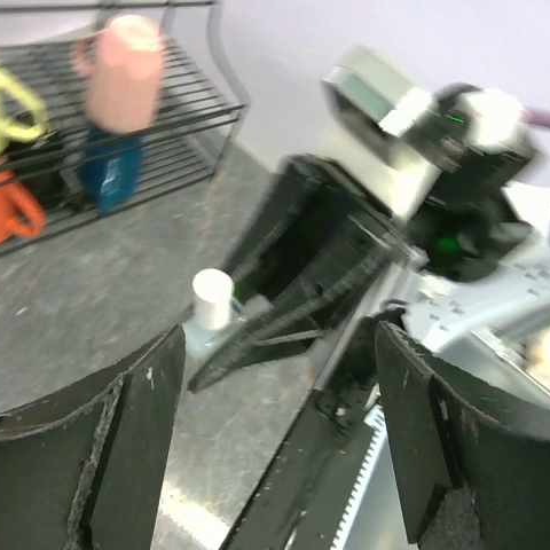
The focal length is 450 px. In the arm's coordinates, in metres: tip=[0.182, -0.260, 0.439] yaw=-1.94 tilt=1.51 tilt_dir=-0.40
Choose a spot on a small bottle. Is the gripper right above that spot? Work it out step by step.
Small bottle: at (218, 317)
Spot straight below the gripper: (112, 514)
Gap right in the image ≈ -0.007 m (measured parallel to the ground, though from here the point appears right of the landing spot)
Gap up in the image ≈ 0.033 m
Image right, in the arm's axes = (cos(yaw), sin(yaw)) = (cos(-1.94), sin(-1.94)) = (-0.361, -0.933)
Image up, in the arm's axes = (-sin(yaw), cos(yaw)) = (0.933, -0.361)
Move = gap right × image right + gap up × image up = -0.007 × (-0.361, -0.933) + 0.033 × (0.933, -0.361) = (0.033, -0.005) m
Goal = tip + move = (0.182, -0.260) + (0.033, -0.005) = (0.215, -0.265) m
Length of the move = √(0.033² + (-0.005)²) = 0.033 m
Lined up (within 0.02 m)? 0.033 ≥ 0.02, so no
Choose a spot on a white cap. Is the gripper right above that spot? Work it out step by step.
White cap: at (213, 287)
Spot straight below the gripper: (112, 514)
Gap right in the image ≈ -0.015 m (measured parallel to the ground, though from here the point appears right of the landing spot)
Gap up in the image ≈ 0.036 m
Image right, in the arm's axes = (cos(yaw), sin(yaw)) = (cos(-1.94), sin(-1.94)) = (-0.361, -0.933)
Image up, in the arm's axes = (-sin(yaw), cos(yaw)) = (0.933, -0.361)
Move = gap right × image right + gap up × image up = -0.015 × (-0.361, -0.933) + 0.036 × (0.933, -0.361) = (0.039, 0.001) m
Goal = tip + move = (0.182, -0.260) + (0.039, 0.001) = (0.221, -0.259) m
Length of the move = √(0.039² + 0.001²) = 0.039 m
Lined up (within 0.02 m)? 0.039 ≥ 0.02, so no
